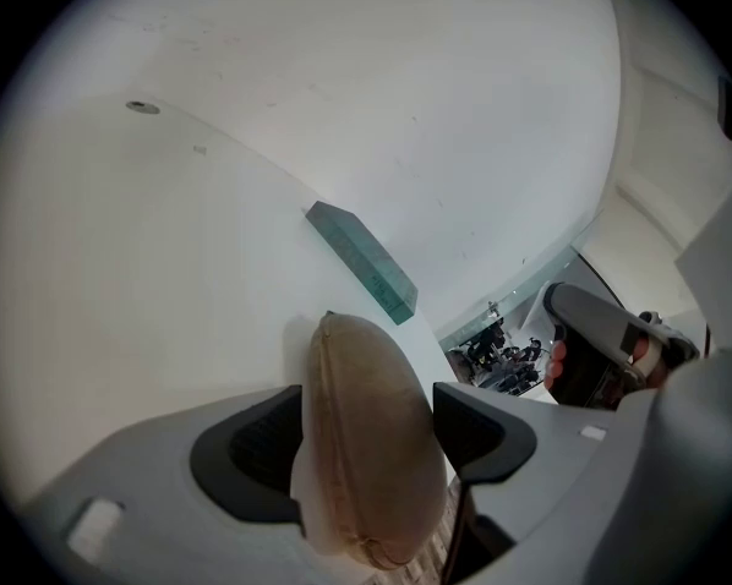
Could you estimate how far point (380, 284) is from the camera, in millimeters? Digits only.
299

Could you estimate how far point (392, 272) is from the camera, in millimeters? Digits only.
358

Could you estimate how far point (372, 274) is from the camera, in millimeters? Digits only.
299

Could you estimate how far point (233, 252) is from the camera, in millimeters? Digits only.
150

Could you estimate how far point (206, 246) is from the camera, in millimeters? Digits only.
130

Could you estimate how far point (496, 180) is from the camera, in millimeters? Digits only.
551

